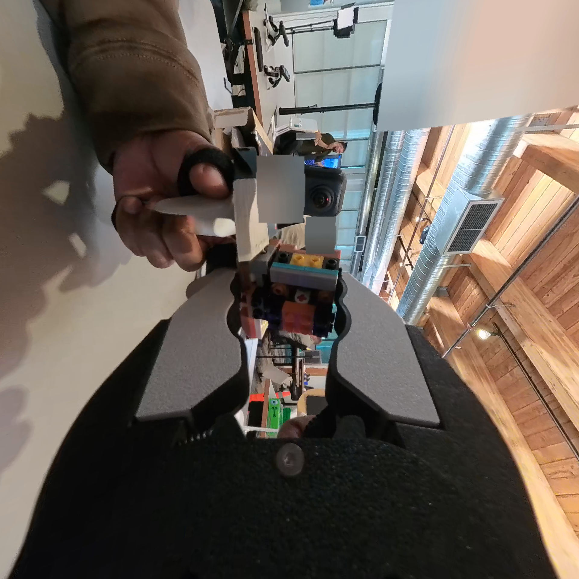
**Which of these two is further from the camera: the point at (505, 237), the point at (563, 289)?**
The point at (505, 237)

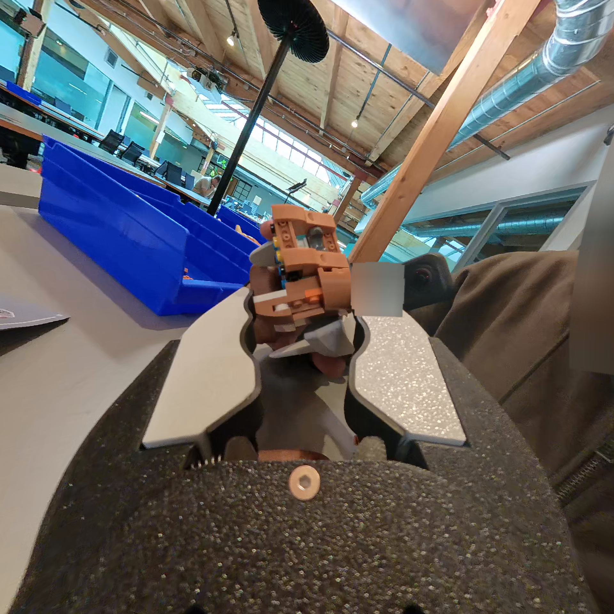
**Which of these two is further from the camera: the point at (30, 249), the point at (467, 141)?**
The point at (467, 141)

